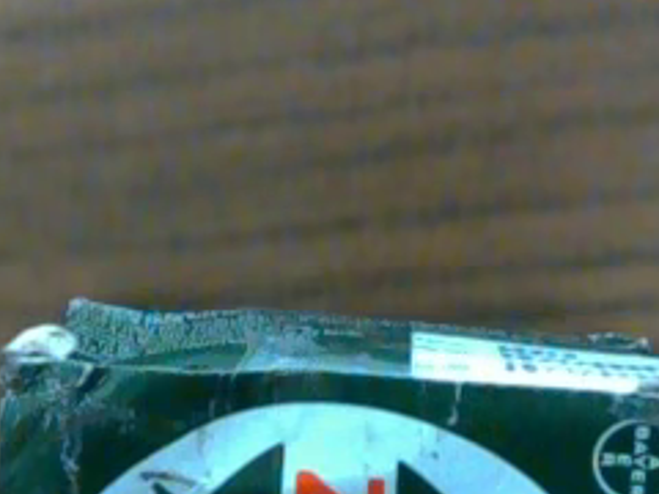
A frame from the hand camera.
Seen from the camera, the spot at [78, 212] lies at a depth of 10.2 centimetres.
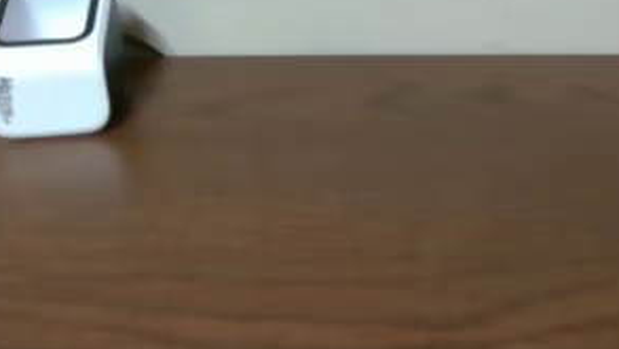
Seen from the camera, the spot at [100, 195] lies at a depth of 44.2 centimetres.
